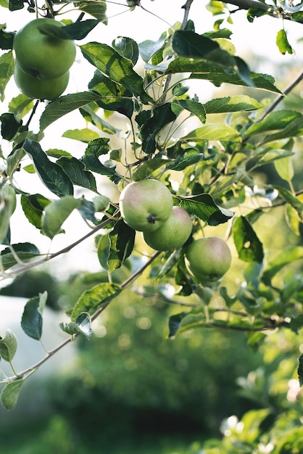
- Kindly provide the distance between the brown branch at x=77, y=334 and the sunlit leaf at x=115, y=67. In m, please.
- 0.278 m
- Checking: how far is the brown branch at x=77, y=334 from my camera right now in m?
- 0.828 m
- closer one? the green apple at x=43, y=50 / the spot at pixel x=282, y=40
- the green apple at x=43, y=50
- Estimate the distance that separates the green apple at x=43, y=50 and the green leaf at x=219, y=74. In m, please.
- 0.164 m
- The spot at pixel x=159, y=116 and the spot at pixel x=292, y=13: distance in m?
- 0.239 m
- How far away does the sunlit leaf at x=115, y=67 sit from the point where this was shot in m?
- 0.776 m
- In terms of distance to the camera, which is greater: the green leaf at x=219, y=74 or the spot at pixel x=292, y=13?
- the spot at pixel x=292, y=13
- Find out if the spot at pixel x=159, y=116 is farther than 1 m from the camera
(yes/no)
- no
